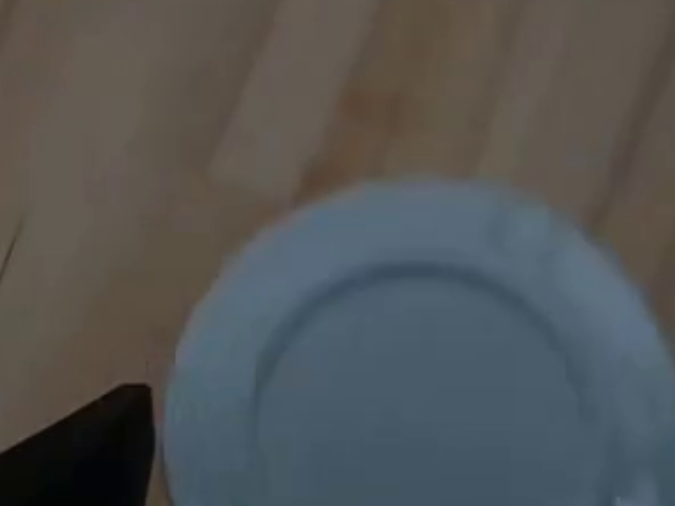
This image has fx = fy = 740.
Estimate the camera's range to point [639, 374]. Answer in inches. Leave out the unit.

2.3

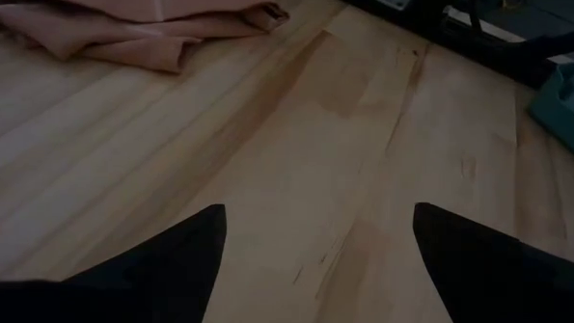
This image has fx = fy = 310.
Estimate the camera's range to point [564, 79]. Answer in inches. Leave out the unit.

15.1

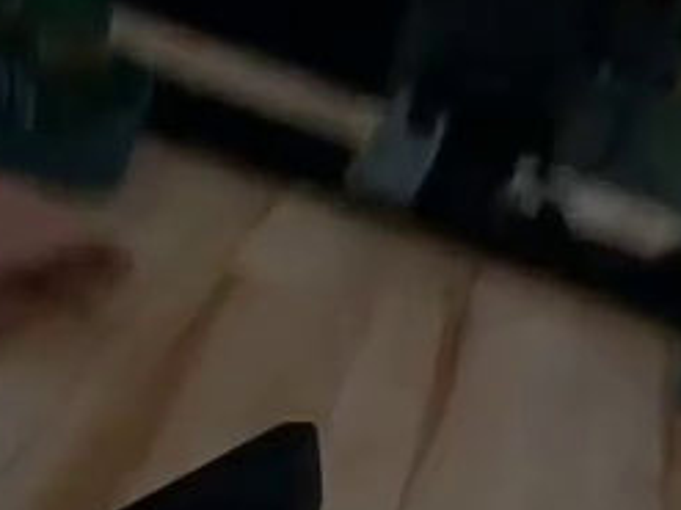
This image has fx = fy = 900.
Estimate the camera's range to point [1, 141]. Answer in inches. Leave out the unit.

22.0

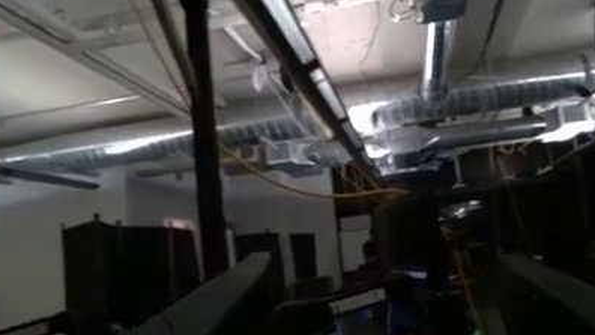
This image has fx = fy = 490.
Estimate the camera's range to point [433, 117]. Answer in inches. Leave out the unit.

191.2

